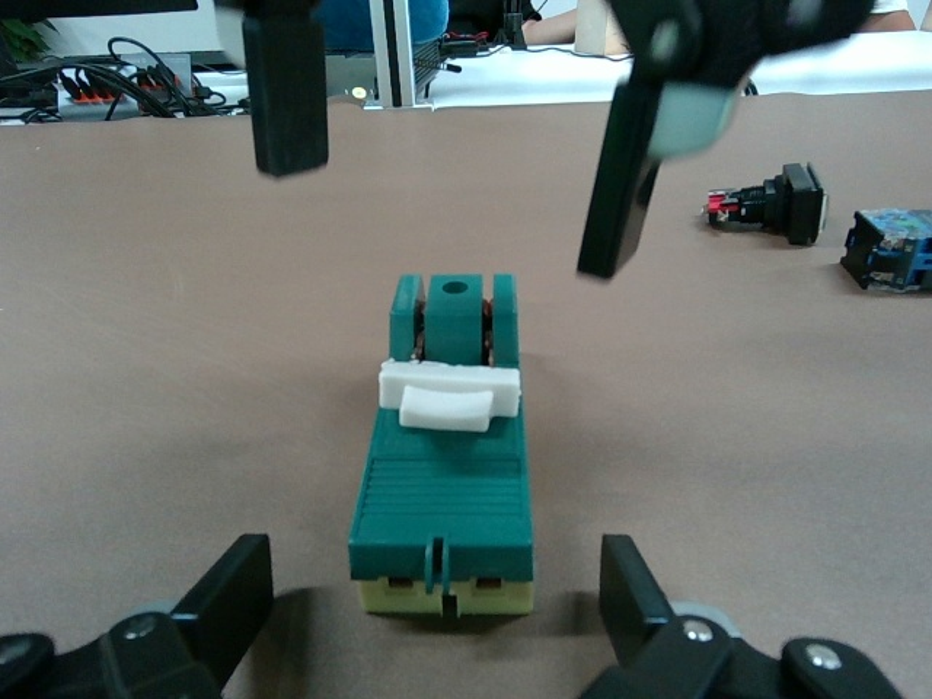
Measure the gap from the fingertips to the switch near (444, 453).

3.9 centimeters

